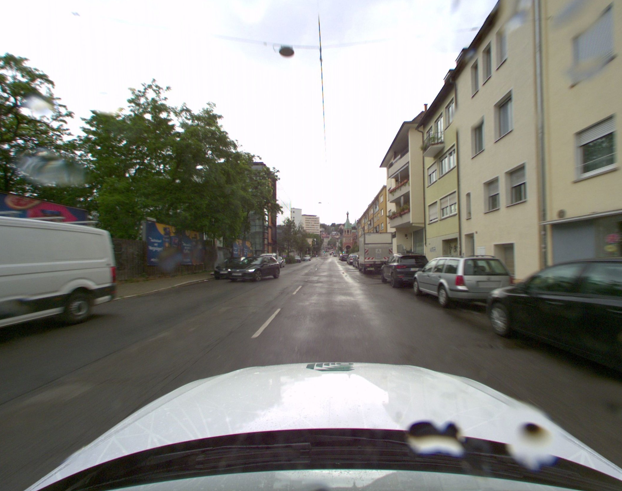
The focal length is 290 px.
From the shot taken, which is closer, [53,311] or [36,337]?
[36,337]

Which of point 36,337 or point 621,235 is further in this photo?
point 621,235

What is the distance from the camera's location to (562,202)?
30.5ft

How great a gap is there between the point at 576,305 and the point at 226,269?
17460mm

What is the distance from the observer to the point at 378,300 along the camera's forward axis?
9.32 m

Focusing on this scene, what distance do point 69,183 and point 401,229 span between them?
33.0 meters

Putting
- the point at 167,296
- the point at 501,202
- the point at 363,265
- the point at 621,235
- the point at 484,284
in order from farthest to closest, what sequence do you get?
the point at 363,265
the point at 501,202
the point at 167,296
the point at 621,235
the point at 484,284

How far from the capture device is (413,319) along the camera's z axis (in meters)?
6.57

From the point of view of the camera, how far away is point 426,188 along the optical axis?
22.8 m

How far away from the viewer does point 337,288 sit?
1276cm

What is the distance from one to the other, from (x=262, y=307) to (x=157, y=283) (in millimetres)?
9064

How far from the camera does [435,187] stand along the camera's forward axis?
20776mm

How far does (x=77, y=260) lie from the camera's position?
7007 millimetres

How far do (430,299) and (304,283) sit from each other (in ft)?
23.8

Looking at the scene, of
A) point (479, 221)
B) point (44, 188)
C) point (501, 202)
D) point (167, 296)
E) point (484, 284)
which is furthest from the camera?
point (44, 188)

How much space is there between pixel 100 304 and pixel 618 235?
46.6 ft

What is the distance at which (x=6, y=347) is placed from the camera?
526cm

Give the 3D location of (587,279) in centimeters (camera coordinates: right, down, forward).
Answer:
(357, 43, 351)

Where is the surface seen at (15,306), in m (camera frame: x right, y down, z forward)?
(-5.41, 1.11, 5.57)

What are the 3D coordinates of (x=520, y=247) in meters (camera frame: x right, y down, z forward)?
(8.47, 0.08, 11.15)

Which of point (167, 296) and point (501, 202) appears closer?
point (167, 296)

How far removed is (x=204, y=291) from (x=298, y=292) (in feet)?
13.2

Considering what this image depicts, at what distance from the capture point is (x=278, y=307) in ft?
27.3
